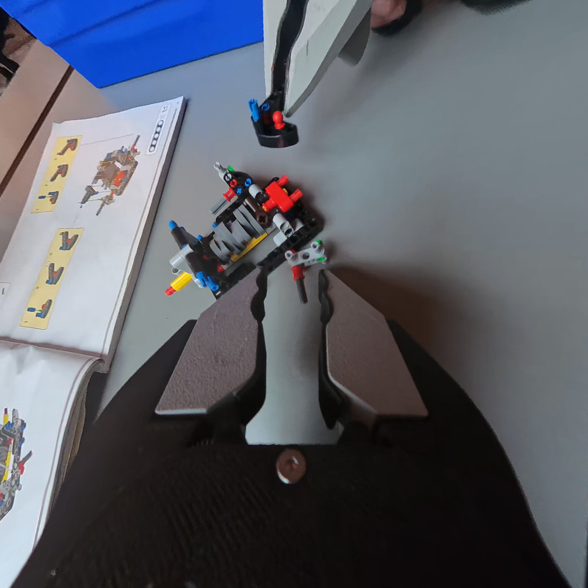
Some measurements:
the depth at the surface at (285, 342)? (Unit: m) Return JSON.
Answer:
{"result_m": 0.158}
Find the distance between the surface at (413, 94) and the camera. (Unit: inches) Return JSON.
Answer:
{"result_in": 7.0}
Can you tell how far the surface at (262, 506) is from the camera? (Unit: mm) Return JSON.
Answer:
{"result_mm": 44}
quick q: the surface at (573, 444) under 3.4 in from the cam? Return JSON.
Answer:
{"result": false}
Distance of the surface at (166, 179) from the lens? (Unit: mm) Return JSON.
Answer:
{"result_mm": 234}
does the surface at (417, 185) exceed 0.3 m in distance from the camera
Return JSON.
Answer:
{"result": false}
